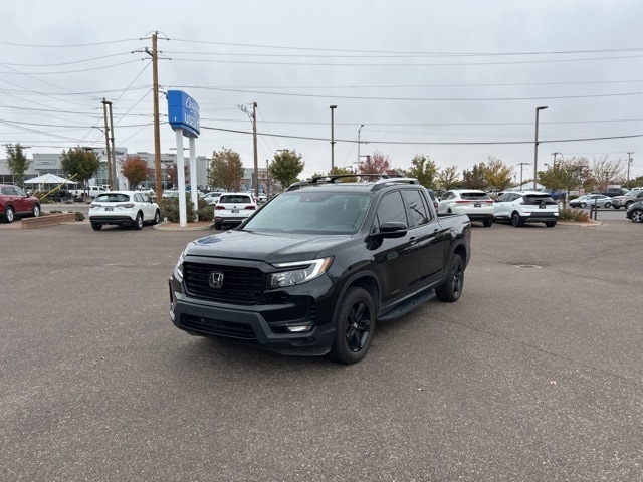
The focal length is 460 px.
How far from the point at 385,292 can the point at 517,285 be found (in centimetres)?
442

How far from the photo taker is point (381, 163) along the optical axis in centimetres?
6438

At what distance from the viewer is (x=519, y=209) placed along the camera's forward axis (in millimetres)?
20422

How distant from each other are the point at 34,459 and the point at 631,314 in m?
6.95

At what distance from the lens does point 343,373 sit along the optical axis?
4.20m

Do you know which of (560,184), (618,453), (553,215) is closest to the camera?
(618,453)

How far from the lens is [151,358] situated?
15.0 ft

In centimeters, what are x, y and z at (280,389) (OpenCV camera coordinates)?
(-35, 126, 389)

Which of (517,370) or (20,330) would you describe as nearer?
(517,370)

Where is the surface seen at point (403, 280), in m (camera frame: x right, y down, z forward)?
(0.95, 0.46, 5.28)

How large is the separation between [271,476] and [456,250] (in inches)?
201

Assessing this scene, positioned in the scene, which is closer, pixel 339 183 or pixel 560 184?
pixel 339 183

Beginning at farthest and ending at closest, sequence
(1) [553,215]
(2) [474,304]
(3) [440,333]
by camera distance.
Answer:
(1) [553,215], (2) [474,304], (3) [440,333]

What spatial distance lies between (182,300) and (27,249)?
1120cm

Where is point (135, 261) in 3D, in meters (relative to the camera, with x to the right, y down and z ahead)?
(-4.44, 0.49, 10.90)

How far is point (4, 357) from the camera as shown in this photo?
460 centimetres

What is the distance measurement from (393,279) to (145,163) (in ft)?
259

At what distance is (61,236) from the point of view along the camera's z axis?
1636 centimetres

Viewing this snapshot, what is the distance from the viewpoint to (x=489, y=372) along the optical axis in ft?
13.9

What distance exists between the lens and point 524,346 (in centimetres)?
493

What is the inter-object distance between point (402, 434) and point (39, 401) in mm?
2873

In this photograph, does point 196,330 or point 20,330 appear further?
point 20,330

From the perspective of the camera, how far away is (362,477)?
272 cm
